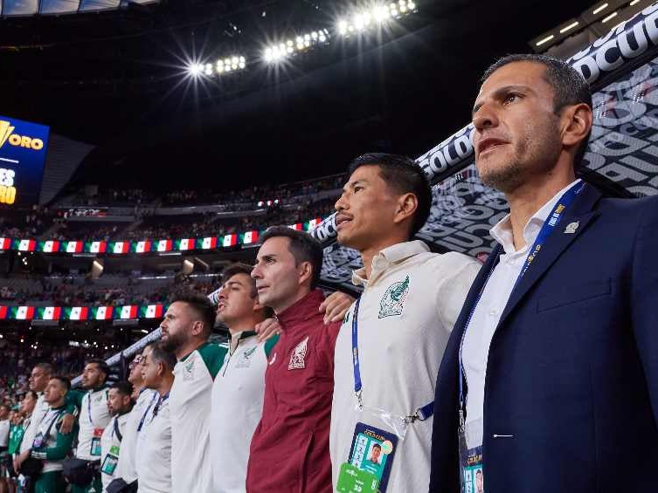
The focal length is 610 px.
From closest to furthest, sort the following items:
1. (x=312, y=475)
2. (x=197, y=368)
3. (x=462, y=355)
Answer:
1. (x=462, y=355)
2. (x=312, y=475)
3. (x=197, y=368)

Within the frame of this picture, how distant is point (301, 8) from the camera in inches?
783

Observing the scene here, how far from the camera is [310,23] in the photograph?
20103 millimetres

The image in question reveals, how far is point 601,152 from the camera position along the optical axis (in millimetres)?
2304

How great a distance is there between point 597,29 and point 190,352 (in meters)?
14.6

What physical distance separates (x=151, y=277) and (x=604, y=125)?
3053cm

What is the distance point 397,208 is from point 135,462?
3.60 metres

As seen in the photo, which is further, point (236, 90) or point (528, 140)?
point (236, 90)

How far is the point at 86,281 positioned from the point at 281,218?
11.2 m

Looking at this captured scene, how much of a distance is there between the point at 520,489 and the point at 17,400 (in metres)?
24.6

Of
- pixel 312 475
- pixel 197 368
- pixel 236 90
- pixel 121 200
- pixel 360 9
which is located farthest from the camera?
pixel 121 200

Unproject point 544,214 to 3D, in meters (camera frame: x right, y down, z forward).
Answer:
(0.51, -0.08, 1.45)

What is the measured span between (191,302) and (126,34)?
21504mm

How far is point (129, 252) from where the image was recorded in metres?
28.3

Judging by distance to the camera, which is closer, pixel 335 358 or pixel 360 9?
pixel 335 358

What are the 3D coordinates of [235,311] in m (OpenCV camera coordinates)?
(-0.58, 0.40, 3.73)

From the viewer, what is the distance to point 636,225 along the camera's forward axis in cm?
118

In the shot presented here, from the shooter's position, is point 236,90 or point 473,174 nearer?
point 473,174

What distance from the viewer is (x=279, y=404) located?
251cm

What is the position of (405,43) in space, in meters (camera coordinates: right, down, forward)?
(2.49, -6.63, 19.85)

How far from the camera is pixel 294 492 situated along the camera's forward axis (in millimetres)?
2279

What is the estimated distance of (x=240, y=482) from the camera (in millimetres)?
2852

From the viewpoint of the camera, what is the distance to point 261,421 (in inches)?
104
